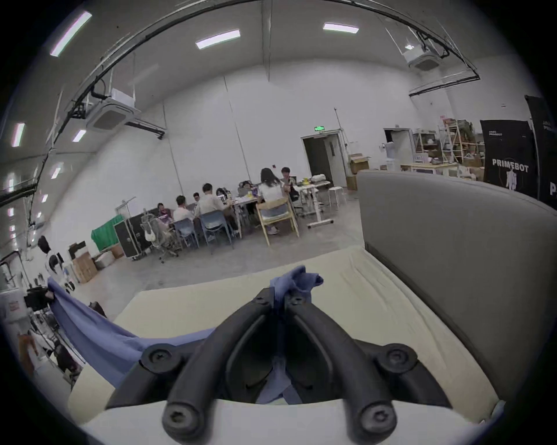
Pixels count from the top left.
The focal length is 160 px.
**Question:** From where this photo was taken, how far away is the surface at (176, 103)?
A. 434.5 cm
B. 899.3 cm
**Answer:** A

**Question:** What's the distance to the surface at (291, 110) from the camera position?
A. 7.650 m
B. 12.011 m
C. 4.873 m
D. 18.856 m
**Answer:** C

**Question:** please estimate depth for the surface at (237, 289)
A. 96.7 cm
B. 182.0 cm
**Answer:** A

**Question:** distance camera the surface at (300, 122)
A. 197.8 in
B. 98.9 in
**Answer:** A

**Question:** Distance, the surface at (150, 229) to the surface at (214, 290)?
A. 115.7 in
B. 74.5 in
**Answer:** A

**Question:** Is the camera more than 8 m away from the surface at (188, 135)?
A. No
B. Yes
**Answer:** A

